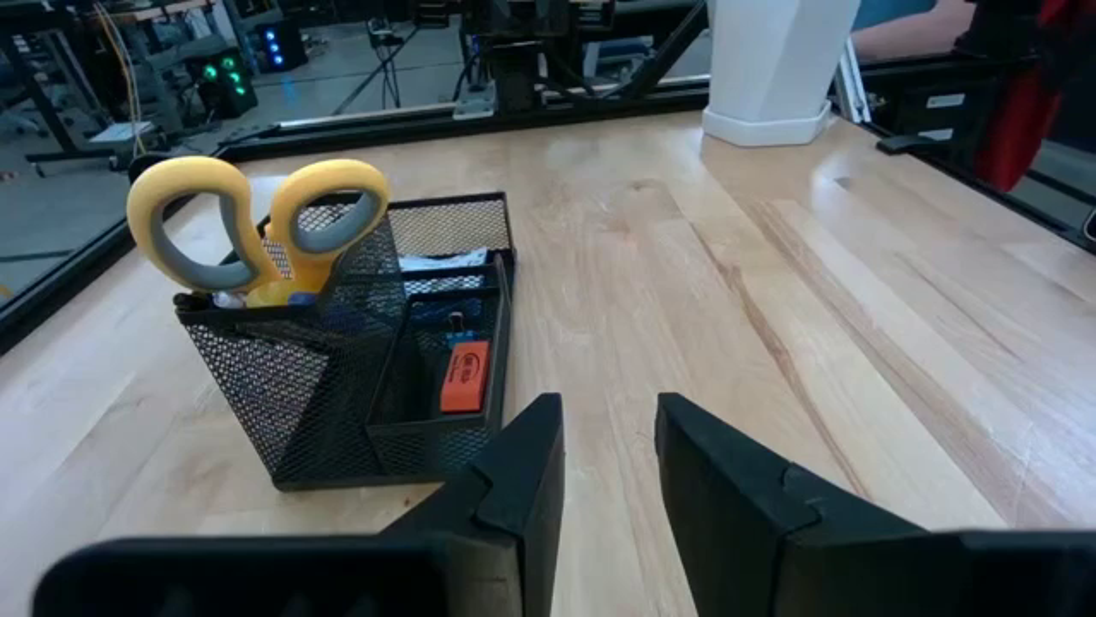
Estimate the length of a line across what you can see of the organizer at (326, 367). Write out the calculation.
Physical size ≈ 15.3 cm
Edges: (240, 421), (509, 299)
Apparent size = sqrt((509 - 240)^2 + (421 - 299)^2) = 295 px
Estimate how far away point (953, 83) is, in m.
0.690
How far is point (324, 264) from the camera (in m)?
0.217
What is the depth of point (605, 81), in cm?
77.2
